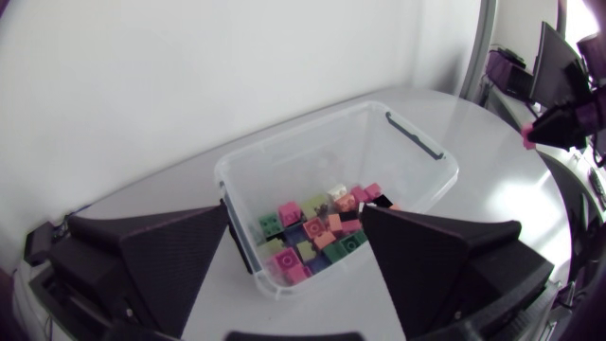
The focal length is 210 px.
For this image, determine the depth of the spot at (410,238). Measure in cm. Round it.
approximately 7 centimeters
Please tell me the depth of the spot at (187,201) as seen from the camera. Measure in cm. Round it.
approximately 43 centimeters
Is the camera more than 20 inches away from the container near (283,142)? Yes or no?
no
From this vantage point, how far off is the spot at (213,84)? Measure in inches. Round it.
approximately 18 inches
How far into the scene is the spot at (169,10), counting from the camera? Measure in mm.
approximately 302 millimeters
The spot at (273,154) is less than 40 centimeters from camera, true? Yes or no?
yes
